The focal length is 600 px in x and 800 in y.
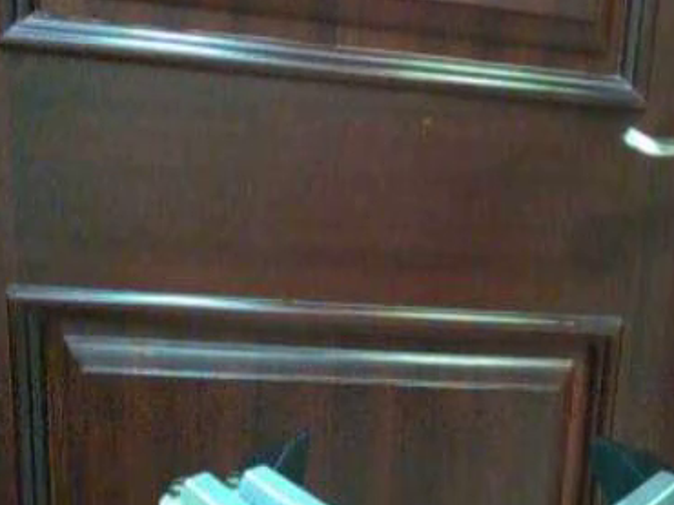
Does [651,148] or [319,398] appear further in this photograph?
[319,398]

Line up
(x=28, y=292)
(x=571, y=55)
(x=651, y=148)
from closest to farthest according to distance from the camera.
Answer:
1. (x=651, y=148)
2. (x=571, y=55)
3. (x=28, y=292)

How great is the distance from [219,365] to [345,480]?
0.112 meters

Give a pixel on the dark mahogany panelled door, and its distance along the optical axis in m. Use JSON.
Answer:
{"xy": [343, 175], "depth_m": 0.413}

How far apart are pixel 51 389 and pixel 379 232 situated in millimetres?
243

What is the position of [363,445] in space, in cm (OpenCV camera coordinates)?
(2.0, 10.8, 44.1)

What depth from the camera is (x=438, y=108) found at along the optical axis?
0.404 m

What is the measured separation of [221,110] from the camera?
1.346 feet

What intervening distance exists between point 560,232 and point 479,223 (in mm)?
60

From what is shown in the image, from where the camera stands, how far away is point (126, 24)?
16.05 inches

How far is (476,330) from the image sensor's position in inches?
16.74

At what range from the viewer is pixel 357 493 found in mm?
447

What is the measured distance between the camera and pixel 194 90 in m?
0.409

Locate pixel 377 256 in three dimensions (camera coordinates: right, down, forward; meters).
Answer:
(0.030, 0.002, 0.420)

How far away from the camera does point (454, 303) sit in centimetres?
42.3

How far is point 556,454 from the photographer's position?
43.7 centimetres

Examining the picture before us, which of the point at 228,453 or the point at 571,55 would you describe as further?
the point at 228,453

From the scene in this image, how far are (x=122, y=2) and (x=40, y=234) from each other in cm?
12.8
